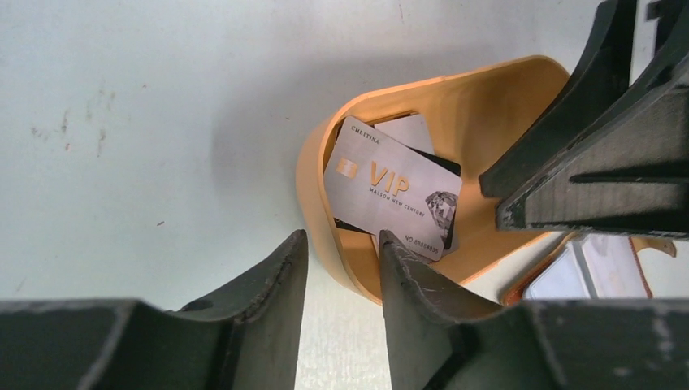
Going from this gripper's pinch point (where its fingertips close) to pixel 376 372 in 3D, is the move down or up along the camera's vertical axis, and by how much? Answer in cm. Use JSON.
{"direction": "down", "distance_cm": 8.2}

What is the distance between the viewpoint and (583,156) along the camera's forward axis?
0.477 feet

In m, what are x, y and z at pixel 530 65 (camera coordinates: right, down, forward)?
(0.110, -0.078, 0.207)

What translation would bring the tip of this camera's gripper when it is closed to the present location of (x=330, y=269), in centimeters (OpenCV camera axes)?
(-0.6, 1.8, 1.9)

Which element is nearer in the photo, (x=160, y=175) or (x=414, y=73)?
(x=160, y=175)

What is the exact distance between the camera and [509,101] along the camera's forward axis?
22.7 cm

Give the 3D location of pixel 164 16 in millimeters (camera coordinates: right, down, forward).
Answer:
(-84, -83, 160)

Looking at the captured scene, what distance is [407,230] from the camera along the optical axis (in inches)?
7.85

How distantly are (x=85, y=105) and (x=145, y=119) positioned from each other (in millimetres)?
22

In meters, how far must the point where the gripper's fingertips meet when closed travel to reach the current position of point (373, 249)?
0.047

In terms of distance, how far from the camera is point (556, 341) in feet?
0.101

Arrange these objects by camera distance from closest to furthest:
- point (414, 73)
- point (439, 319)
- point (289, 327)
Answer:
point (439, 319)
point (289, 327)
point (414, 73)

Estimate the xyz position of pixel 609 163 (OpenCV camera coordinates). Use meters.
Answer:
(0.110, -0.014, 0.144)

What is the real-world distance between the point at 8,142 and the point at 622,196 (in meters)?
0.250

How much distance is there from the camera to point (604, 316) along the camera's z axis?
3.2 cm

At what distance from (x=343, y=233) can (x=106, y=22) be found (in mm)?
144

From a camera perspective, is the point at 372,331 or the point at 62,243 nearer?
the point at 62,243

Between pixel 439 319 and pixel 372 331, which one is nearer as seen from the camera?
pixel 439 319

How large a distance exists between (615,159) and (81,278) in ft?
0.741

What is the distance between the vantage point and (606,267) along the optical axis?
0.895 ft

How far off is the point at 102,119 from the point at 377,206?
13.5cm

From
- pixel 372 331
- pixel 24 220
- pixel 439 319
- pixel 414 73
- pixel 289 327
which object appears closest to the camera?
pixel 439 319

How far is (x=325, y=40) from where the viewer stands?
0.194 metres

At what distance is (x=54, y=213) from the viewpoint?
0.139 m

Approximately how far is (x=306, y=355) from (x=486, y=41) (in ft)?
0.777

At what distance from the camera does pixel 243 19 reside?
175 mm

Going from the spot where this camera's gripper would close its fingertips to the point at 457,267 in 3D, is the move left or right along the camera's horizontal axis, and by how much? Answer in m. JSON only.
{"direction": "right", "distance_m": 0.064}
